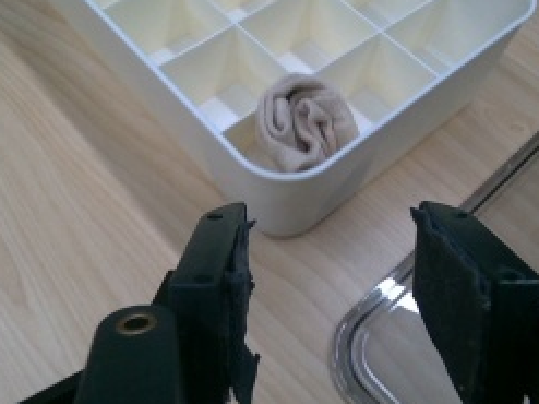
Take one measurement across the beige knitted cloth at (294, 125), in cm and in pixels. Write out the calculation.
Actual size ≈ 5.0 cm
Edges: (264, 147), (338, 93)
Size in pixels = √((338 - 264)² + (147 - 93)²) = 92 px
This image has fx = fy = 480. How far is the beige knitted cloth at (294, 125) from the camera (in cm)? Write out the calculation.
Depth = focal length · actual size / size in pixels = 480 · 5.0 / 92 = 26.1 cm
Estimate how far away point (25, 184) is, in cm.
27.5
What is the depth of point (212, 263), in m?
0.079
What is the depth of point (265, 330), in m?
0.242
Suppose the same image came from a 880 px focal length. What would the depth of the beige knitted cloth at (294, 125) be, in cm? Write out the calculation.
Depth = focal length · actual size / size in pixels = 880 · 5.0 / 92 = 47.8 cm
